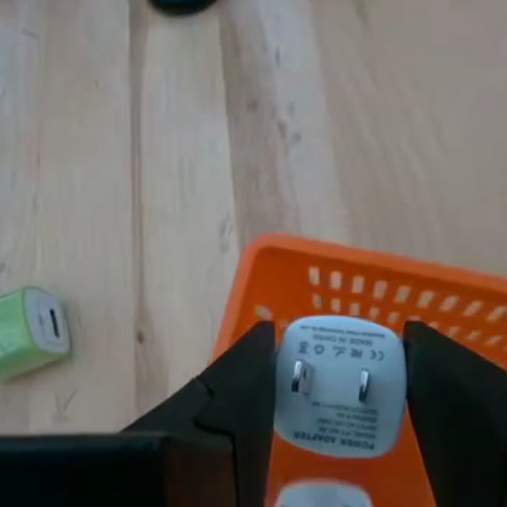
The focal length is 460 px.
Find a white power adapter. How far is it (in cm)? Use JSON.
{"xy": [333, 392], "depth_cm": 9.4}
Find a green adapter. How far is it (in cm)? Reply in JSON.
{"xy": [2, 335], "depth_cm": 15.8}
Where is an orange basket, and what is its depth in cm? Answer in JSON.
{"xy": [503, 345], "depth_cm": 15.3}
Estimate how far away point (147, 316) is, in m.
0.184
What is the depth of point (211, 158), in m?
0.202
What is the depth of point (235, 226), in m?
0.192
